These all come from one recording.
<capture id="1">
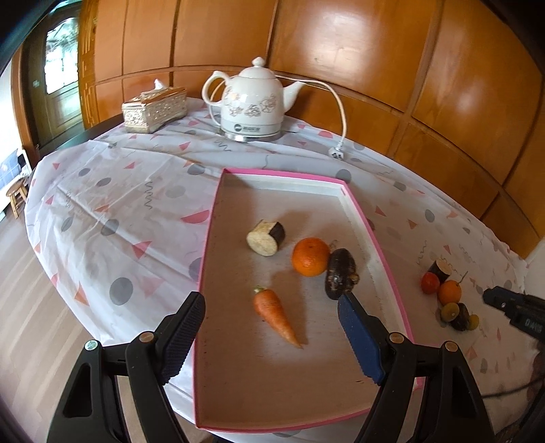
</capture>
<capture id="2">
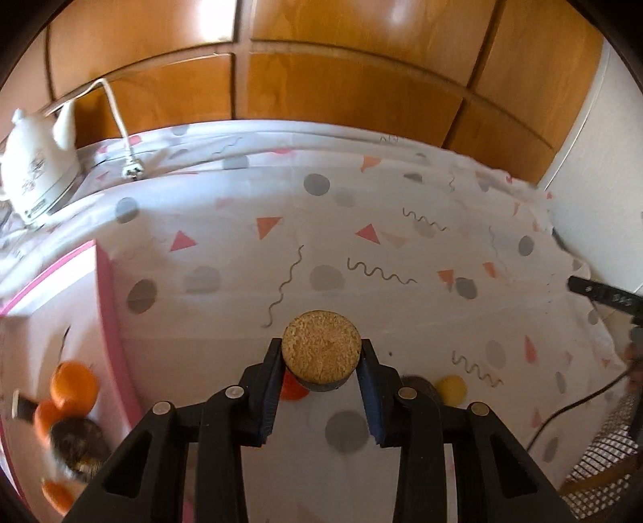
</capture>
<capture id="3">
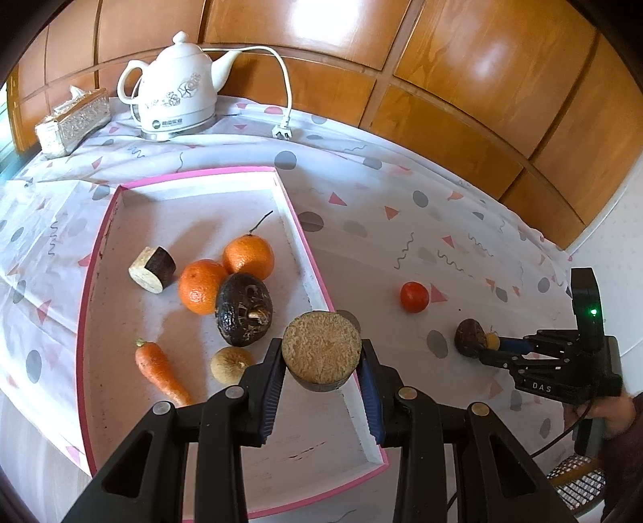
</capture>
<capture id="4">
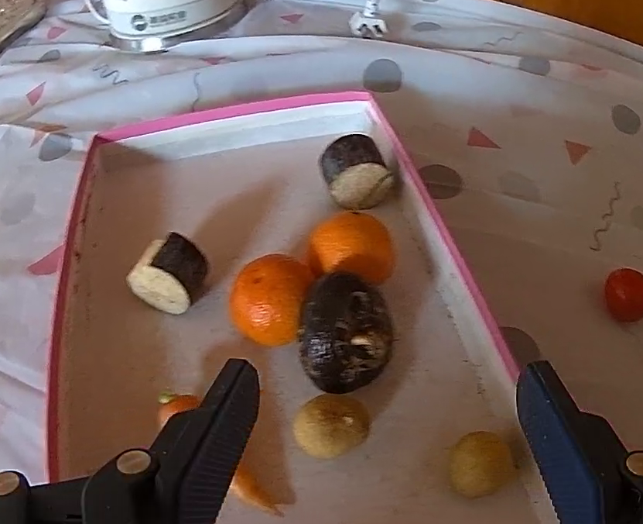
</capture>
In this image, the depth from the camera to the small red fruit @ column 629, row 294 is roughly 21 cm.
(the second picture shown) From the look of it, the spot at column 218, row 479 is 4 cm from the camera.
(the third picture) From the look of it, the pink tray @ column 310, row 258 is 19 cm from the camera.
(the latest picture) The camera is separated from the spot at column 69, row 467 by 16 cm.
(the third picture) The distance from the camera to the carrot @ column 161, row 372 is 12 cm.
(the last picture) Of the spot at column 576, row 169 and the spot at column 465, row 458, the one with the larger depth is the spot at column 576, row 169.
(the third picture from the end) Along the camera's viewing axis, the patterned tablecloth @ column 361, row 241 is 24 cm out.
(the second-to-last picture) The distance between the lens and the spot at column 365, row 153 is 39 cm.
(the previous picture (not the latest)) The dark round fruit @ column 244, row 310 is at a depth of 15 cm.
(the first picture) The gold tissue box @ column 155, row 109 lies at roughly 40 cm from the camera.
